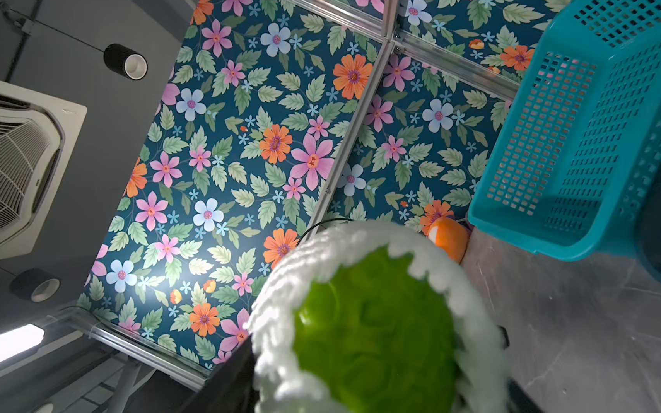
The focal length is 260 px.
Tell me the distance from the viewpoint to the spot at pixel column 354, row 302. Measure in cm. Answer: Around 7.3 centimeters.
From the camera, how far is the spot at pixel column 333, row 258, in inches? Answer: Depth: 3.1 inches.
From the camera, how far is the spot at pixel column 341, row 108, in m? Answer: It's 0.727 meters away.
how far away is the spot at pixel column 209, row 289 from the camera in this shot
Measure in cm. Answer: Around 79.2 centimeters.
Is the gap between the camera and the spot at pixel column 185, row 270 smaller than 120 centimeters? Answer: Yes
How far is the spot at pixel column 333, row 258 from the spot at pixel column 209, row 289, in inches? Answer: Close to 32.2 inches.
